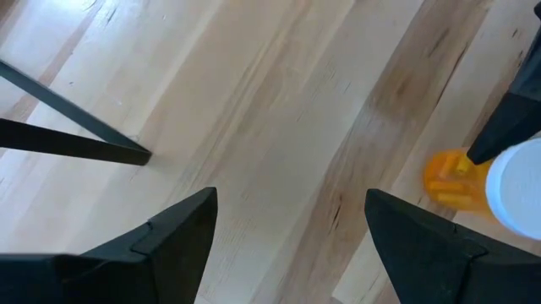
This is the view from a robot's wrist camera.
Report fingertip-to-white cap at (513, 178) range. A rough figure will do. Say it as you would aloud. -> Four inches.
